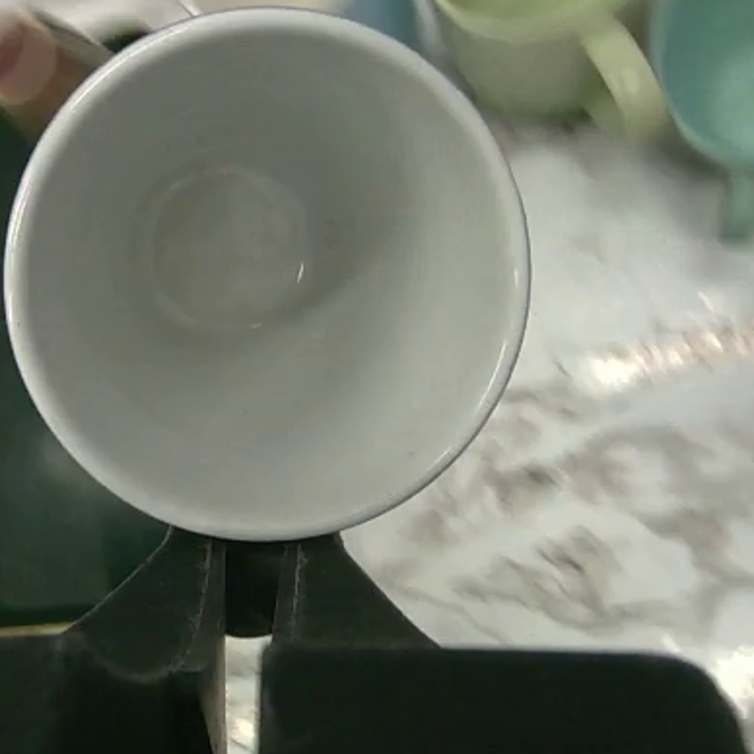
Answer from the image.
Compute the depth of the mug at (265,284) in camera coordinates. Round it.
Along the camera's viewing axis, the mug at (265,284) is 15 cm out.
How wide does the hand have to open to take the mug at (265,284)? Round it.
The breadth of the mug at (265,284) is about 7 cm.
